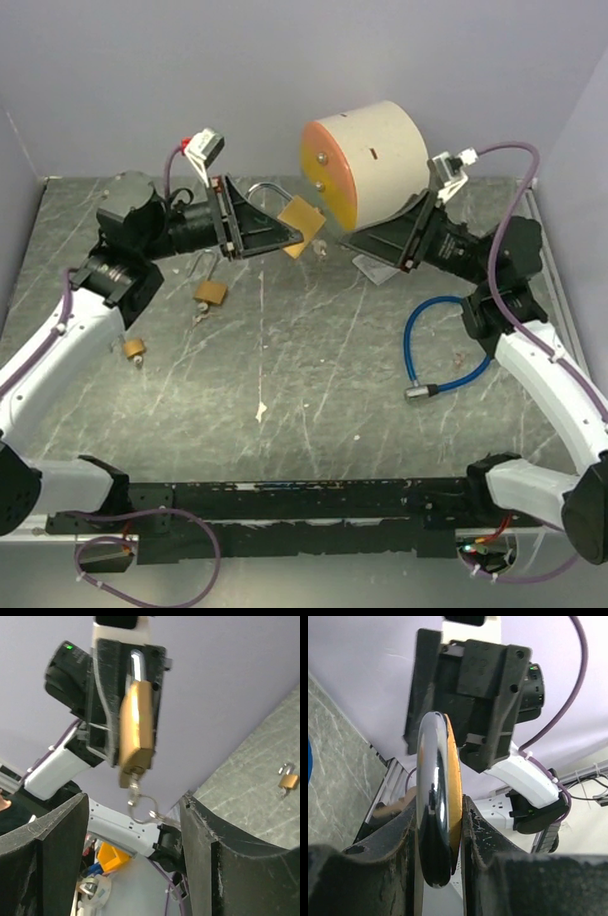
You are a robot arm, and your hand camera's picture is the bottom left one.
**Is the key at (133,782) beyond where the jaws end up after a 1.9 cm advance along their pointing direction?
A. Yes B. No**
A. Yes

